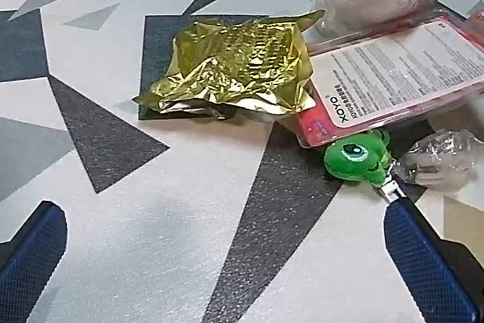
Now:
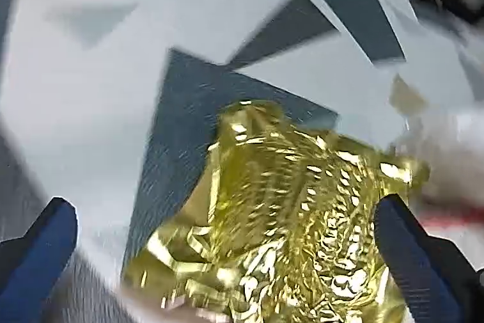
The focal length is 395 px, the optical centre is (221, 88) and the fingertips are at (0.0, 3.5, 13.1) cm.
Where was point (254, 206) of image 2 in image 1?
[201, 55]
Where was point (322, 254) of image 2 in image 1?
[250, 66]
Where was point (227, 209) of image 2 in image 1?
[187, 62]
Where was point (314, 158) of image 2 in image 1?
[240, 31]
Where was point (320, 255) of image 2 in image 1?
[248, 66]
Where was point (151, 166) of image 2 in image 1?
[146, 67]
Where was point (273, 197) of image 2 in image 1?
[215, 52]
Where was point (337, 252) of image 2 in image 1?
[261, 63]
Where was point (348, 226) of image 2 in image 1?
[266, 51]
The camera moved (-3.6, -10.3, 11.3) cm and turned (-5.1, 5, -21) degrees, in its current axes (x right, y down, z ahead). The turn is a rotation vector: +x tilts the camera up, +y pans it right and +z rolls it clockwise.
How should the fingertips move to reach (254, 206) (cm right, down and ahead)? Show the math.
In image 1: (201, 55)
Lens distortion: small
Corrected for the turn = (201, 55) rotated by (5.1, -5, 21) degrees = (186, 8)
Parallax in y = 8 - 206 = -198 px
Pixels from centre = 8 - 88 = -80 px
Depth = (focal length * move down - pixels from centre * move ahead) / parallax = (395 * (-10.3) - (-80) * 11.3) / (-198) = (-4068.5 - (-904)) / (-198) = -3164.5 / (-198) = 16.0 cm
Right of the camera ~ 1.4 cm
Down from the camera ~ 5.0 cm
From the fingertips = (right, down, depth) - fingertips = (1.4, 5.0, 16.0) - (0.0, 3.5, 13.1) = (1.4, 1.5, 2.9) cm
Between the fingers? no
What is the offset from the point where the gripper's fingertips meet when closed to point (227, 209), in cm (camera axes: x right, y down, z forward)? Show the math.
In image 1: (187, 62)
Lens distortion: small
Corrected for the turn = (187, 62) rotated by (5.1, -5, 21) degrees = (170, 10)
Parallax in y = 10 - 209 = -199 px
Pixels from centre = 10 - 88 = -78 px
Depth = (focal length * move down - pixels from centre * move ahead) / parallax = (395 * (-10.3) - (-78) * 11.3) / (-199) = (-4068.5 - (-881.4)) / (-199) = -3187.1 / (-199) = 16.0 cm
Right of the camera ~ 0.2 cm
Down from the camera ~ 5.1 cm
From the fingertips = (right, down, depth) - fingertips = (0.2, 5.1, 16.0) - (0.0, 3.5, 13.1) = (0.2, 1.6, 2.9) cm
Between the fingers? no
